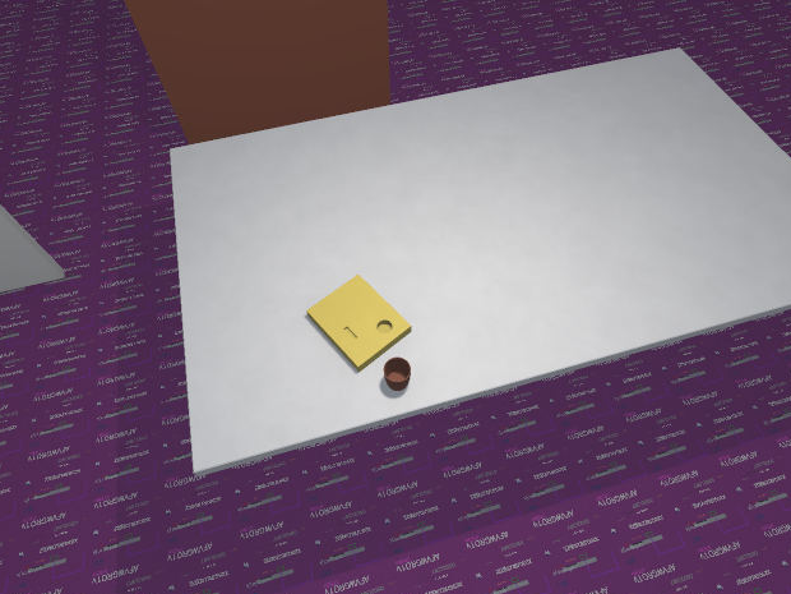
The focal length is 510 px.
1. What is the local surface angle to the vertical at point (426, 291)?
90°.
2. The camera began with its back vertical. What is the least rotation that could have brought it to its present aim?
57°.
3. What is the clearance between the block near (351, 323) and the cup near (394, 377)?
3.9 cm.
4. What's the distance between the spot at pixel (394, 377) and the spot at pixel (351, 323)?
13.9 cm.
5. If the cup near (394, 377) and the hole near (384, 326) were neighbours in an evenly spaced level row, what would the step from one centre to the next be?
10.9 cm.
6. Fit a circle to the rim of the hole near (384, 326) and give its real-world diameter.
3.1 cm.
